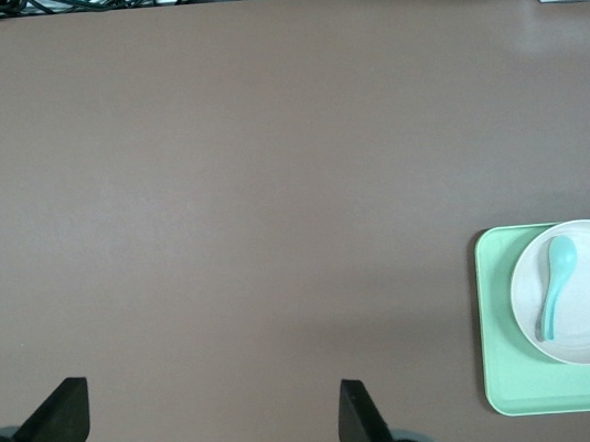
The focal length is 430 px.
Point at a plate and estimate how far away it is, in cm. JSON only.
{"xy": [569, 346], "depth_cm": 59.2}
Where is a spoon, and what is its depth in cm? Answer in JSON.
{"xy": [561, 249], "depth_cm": 58.2}
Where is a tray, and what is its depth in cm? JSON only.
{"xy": [525, 381], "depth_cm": 59.7}
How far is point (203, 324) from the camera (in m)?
0.61
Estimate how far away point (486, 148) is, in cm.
60.4
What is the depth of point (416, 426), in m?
0.60
